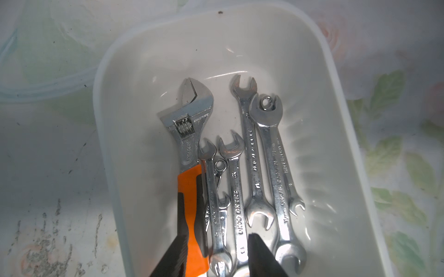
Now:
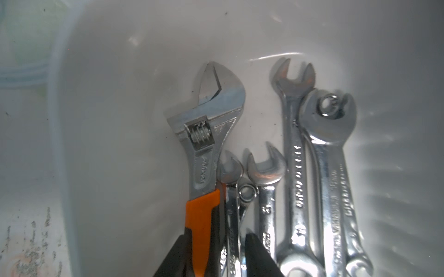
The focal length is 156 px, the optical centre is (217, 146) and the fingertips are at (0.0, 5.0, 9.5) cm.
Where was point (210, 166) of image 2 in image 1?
[193, 148]
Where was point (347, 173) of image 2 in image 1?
[282, 144]
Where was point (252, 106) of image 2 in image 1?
[219, 106]
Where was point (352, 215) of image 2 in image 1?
[288, 172]
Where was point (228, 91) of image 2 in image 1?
[201, 97]
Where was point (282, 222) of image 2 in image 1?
[246, 183]
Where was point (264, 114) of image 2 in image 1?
[227, 111]
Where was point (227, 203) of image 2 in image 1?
[207, 173]
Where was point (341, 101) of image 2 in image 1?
[274, 100]
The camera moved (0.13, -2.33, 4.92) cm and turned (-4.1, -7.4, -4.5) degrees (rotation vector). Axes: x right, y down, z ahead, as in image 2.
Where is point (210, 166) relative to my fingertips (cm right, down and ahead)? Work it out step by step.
Same point in image 1: (193, 148)
Lens distortion: small
Corrected for the turn = (193, 148) rotated by (4.1, 7.4, 4.5) degrees = (214, 136)
Parallax in y = 136 − 166 = -30 px
Pixels from centre = 136 − 146 = -10 px
Depth = (focal length × move down − pixels from centre × move ahead) ÷ parallax = (156 × (-2.33) − (-10) × 4.92) ÷ (-30) = (-363.48 − (-49.2)) ÷ (-30) = -314.28 ÷ (-30) = 10.5 cm
Right of the camera = (x − centre x) × depth ÷ focal length = (210 − 217) × 10.5 ÷ 156 = -0.5 cm
Down from the camera = (y − centre y) × depth ÷ focal length = (166 − 146) × 10.5 ÷ 156 = 1.3 cm
Offset = (right, down, depth) − fingertips = (-0.5, 1.3, 10.5) − (0.0, 5.0, 9.5) = (-0.5, -3.7, 1.0) cm
Between the fingers? no
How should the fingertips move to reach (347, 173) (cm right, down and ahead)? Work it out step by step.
Same point in image 1: (282, 144)
Lens distortion: small
Corrected for the turn = (282, 144) rotated by (4.1, 7.4, 4.5) degrees = (308, 139)
Parallax in x = 308 − 347 = -39 px
Pixels from centre = 308 − 217 = 91 px
Depth = (focal length × move right − pixels from centre × move ahead) ÷ parallax = (156 × 0.13 − 91 × 4.92) ÷ (-39) = (20.28 − 447.72) ÷ (-39) = -427.44 ÷ (-39) = 11.0 cm
Right of the camera = (x − centre x) × depth ÷ focal length = (347 − 217) × 11.0 ÷ 156 = 9.2 cm
Down from the camera = (y − centre y) × depth ÷ focal length = (173 − 146) × 11.0 ÷ 156 = 1.9 cm
Offset = (right, down, depth) − fingertips = (9.2, 1.9, 11.0) − (0.0, 5.0, 9.5) = (9.2, -3.1, 1.5) cm
Between the fingers? no
